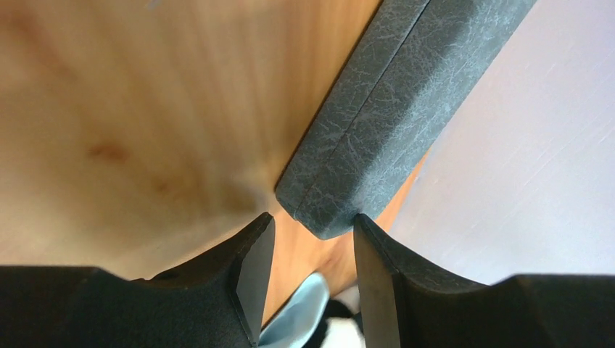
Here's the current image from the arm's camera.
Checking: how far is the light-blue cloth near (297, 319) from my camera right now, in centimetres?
29.4
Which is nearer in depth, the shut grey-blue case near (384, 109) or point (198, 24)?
point (198, 24)
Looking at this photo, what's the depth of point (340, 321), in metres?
0.319
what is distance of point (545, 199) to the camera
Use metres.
0.288
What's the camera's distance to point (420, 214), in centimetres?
42.8
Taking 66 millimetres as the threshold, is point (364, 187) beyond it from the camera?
yes
